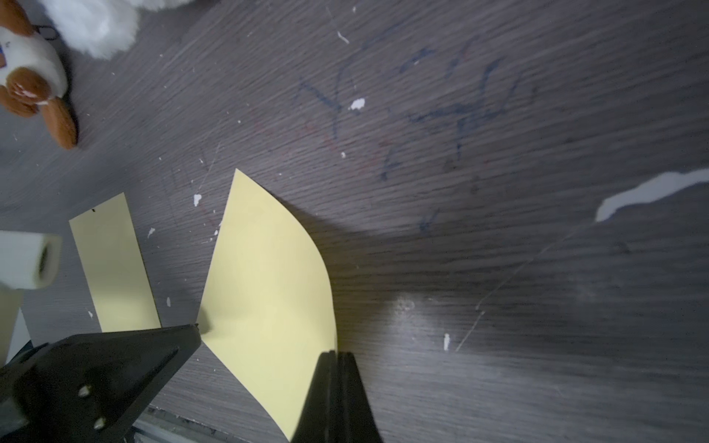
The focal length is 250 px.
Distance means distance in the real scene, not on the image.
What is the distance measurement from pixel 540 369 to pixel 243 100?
19.5cm

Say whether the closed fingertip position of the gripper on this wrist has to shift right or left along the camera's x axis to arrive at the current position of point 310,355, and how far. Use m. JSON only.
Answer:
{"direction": "left", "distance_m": 0.021}

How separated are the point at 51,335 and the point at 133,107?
0.475 meters

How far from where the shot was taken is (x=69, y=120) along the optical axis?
24.4 centimetres

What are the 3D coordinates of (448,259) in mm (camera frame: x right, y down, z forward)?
(48, 15, 112)

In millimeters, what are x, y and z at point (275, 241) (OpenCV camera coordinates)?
(-42, 11, 155)

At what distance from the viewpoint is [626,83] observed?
7.9 cm

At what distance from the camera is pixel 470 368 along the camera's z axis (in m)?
0.116

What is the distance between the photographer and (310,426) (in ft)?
0.212

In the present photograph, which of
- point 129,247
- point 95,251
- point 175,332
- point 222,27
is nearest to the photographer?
point 222,27

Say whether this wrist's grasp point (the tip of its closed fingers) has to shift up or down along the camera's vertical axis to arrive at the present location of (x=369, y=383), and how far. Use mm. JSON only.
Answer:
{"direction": "down", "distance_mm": 36}

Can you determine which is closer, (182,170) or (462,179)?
(462,179)

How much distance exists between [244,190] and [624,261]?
0.594ft

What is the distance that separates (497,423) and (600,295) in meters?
0.070

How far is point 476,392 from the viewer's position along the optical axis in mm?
116

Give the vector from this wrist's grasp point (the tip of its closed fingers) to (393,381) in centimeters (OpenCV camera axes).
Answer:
(2.7, 3.0, 4.0)

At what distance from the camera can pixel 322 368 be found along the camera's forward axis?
0.083 metres

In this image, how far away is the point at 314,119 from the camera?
13.0cm

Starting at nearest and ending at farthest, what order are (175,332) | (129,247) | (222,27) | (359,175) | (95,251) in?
1. (359,175)
2. (222,27)
3. (175,332)
4. (129,247)
5. (95,251)

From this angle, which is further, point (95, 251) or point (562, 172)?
point (95, 251)

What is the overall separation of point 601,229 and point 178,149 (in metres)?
0.240

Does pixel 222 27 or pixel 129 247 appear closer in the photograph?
pixel 222 27

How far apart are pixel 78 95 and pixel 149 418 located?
333 mm

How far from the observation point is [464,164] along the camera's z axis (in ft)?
0.337

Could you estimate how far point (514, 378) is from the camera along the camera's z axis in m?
0.108

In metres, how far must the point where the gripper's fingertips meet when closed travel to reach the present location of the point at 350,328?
0.047

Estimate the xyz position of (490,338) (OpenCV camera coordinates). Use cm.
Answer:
(6.5, 4.8, 11.0)
